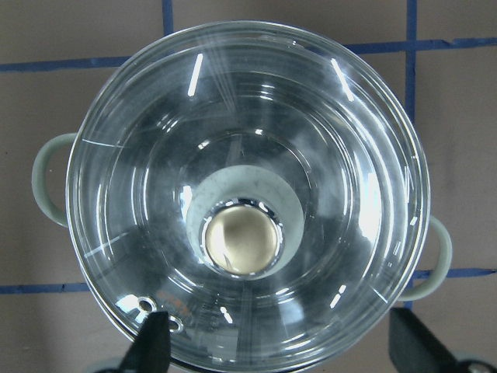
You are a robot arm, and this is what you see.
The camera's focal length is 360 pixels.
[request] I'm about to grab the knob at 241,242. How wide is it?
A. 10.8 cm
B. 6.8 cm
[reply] B
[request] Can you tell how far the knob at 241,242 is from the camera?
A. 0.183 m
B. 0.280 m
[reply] A
